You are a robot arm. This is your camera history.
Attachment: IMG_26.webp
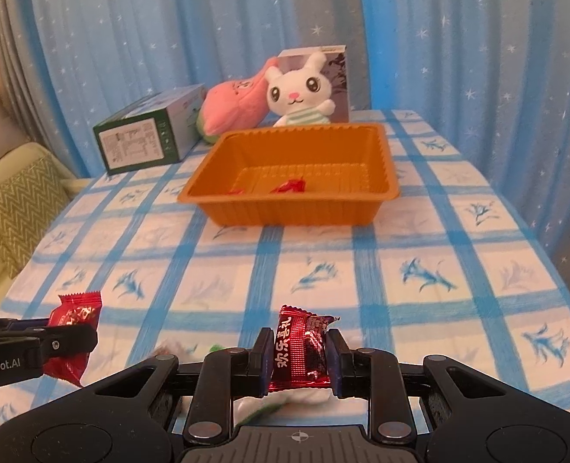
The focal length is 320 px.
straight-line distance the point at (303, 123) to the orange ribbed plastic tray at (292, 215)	9.5 inches
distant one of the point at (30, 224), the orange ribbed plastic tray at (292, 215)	the point at (30, 224)
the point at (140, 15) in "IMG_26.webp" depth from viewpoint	30.7 inches
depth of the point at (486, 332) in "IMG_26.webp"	9.9 inches
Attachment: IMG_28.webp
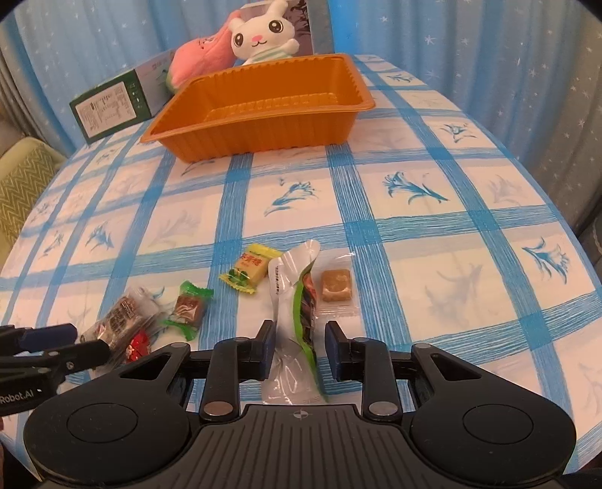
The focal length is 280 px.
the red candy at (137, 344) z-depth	6.4 inches
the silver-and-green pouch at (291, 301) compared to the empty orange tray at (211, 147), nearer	the silver-and-green pouch
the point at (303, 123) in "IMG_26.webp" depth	22.3 inches
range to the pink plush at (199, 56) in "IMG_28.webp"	17.8 inches
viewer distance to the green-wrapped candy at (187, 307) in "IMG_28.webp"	7.6 inches
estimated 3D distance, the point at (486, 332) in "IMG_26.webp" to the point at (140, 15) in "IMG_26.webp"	45.2 inches
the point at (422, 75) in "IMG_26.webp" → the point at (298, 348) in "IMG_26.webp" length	32.4 inches
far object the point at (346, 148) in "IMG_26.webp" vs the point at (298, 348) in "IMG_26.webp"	the point at (346, 148) in "IMG_26.webp"
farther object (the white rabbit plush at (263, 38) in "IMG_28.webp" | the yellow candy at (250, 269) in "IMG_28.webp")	the white rabbit plush
